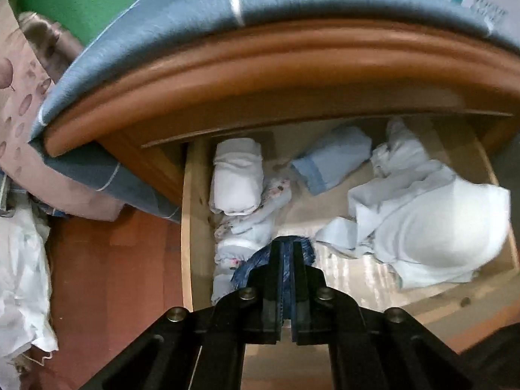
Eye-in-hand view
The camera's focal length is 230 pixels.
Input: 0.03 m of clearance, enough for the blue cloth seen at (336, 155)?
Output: Nope.
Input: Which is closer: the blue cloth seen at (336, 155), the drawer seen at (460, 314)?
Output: drawer
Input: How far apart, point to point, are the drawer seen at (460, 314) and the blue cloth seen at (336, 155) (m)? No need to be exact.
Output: 0.22
